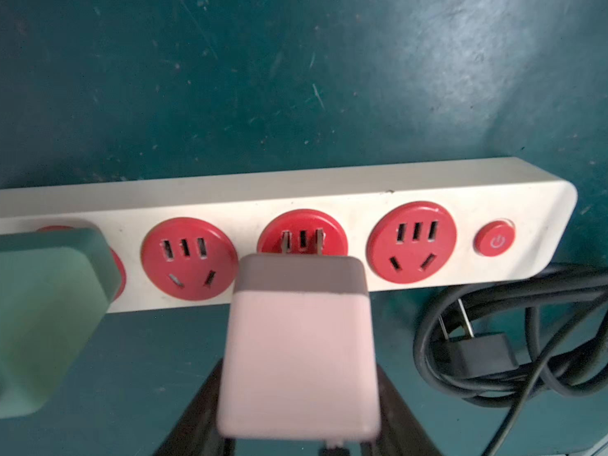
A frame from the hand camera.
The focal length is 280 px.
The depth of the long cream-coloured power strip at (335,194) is 10.3cm.
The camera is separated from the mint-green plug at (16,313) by 6.6cm.
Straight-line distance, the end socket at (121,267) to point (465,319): 17.5cm.
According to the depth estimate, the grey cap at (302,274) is 8.2cm from the camera.
